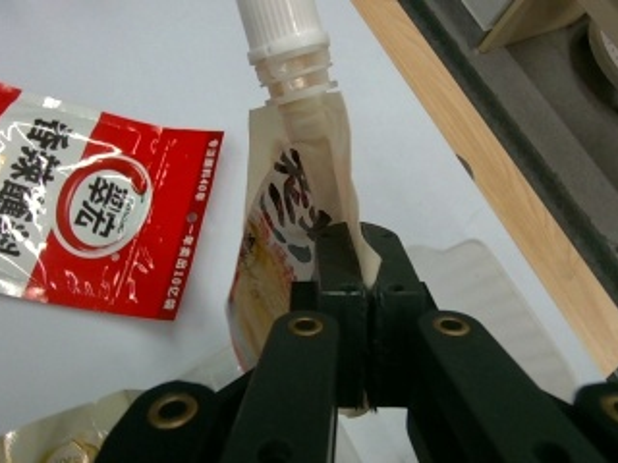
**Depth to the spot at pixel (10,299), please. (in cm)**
27.3

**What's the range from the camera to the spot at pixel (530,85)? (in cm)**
147.5

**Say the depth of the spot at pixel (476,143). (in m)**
0.468

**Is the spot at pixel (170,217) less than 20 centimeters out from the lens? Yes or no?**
no

